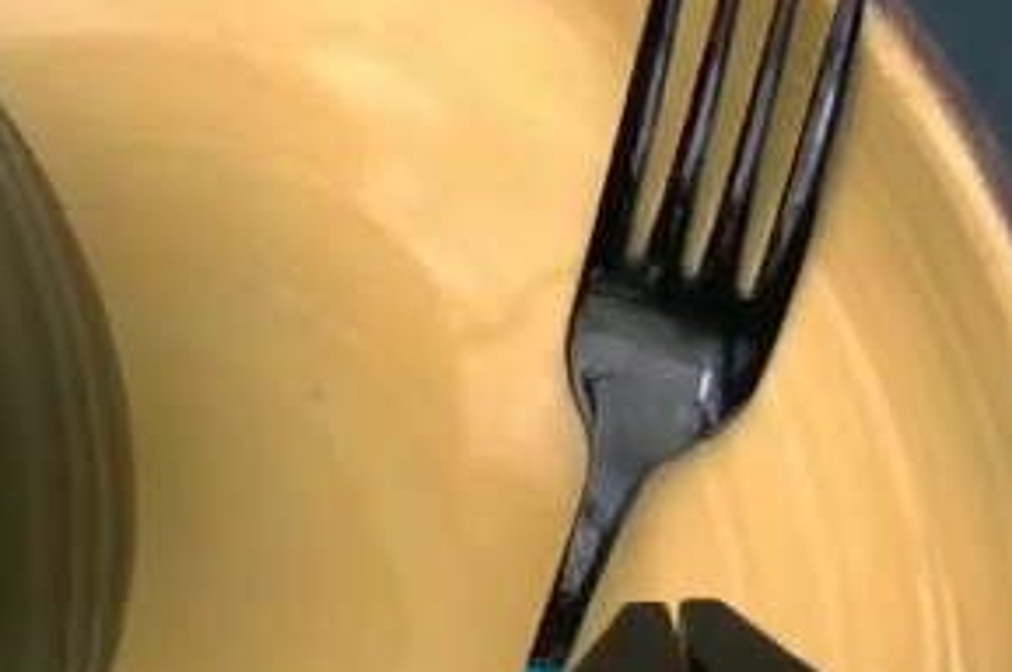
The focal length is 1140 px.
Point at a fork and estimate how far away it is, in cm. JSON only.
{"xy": [674, 323], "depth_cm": 13.8}
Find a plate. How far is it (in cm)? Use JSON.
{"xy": [292, 12], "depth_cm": 14.3}
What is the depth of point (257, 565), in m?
0.16
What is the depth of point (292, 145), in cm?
14.6
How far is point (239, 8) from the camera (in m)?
0.14
